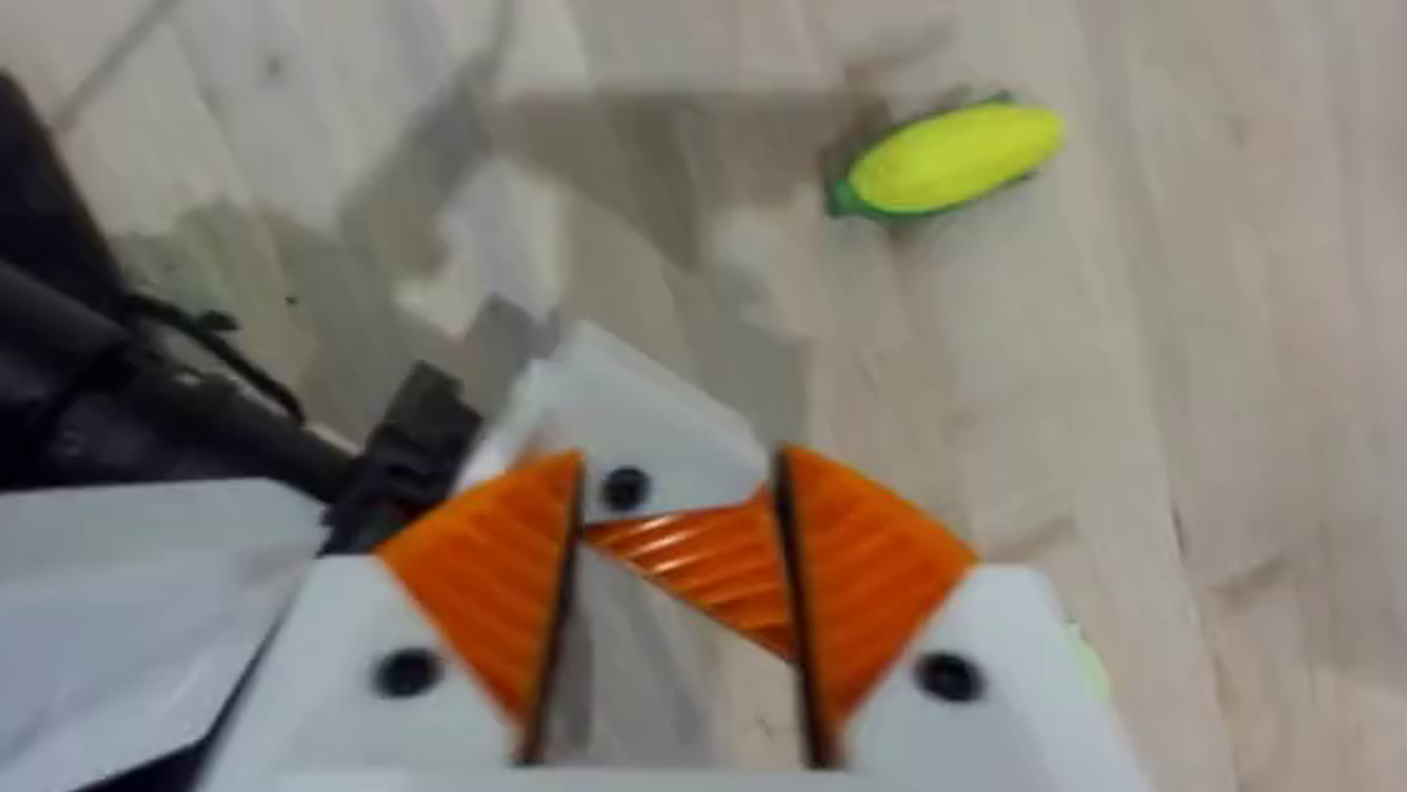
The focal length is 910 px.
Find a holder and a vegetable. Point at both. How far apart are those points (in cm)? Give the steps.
Holder: at (608, 425), depth ≈ 19.5 cm
Vegetable: at (945, 156), depth ≈ 33.5 cm
Offset in the image plane ≈ 15.4 cm
Depth offset = 33.5 - 19.5 = 14.0 cm
Total distance = √(offset in the image plane² + depth offset²) = √(15.4² + 14.0²) = 20.8 cm
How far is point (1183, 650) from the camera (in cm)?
43.9
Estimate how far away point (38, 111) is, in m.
0.339
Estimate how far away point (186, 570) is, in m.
0.159
